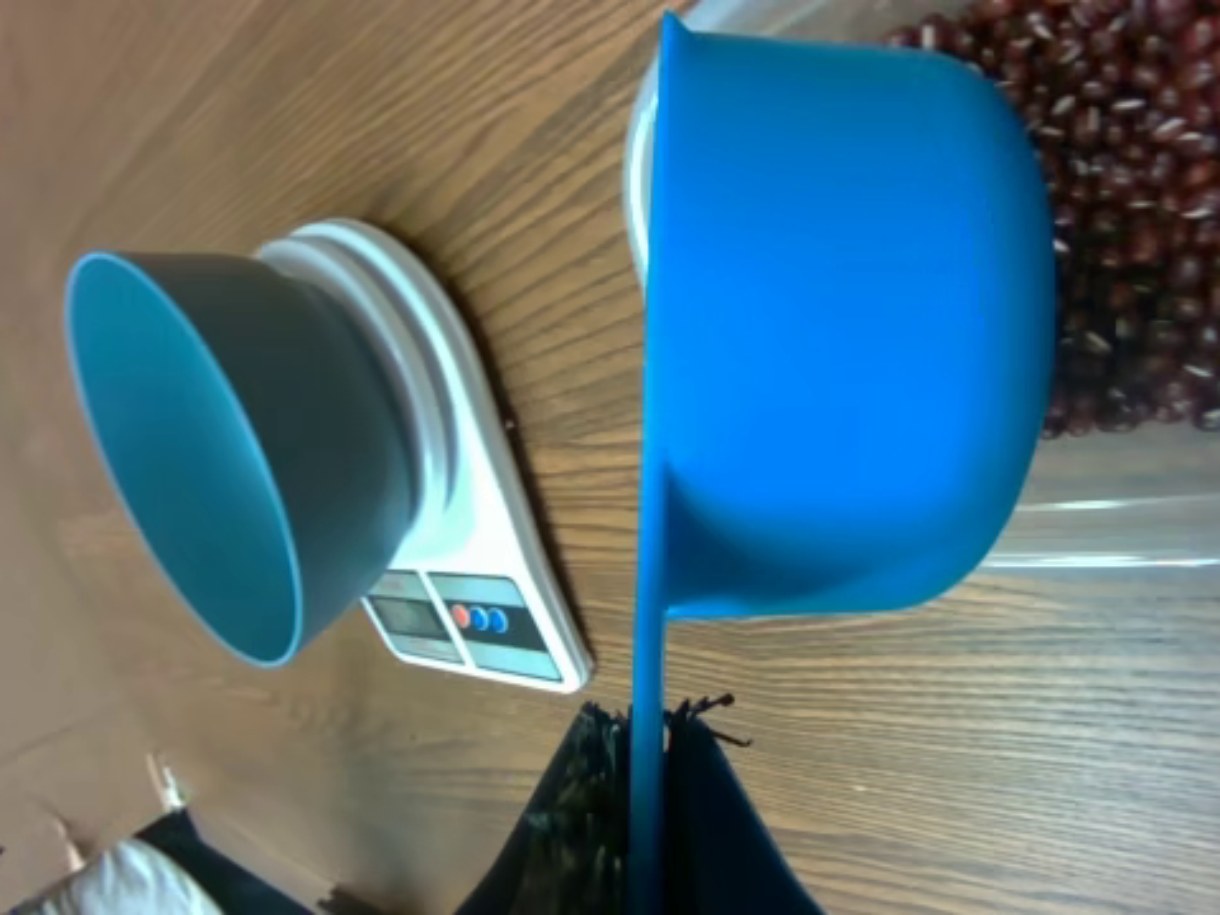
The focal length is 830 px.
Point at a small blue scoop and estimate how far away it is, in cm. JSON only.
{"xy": [852, 275], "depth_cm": 10.0}
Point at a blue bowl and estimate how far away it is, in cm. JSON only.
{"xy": [237, 395], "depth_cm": 25.5}
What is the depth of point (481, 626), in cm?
37.8
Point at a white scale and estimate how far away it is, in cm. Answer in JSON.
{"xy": [468, 606], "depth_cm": 37.6}
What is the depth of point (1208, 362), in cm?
14.5
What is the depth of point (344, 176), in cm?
35.6
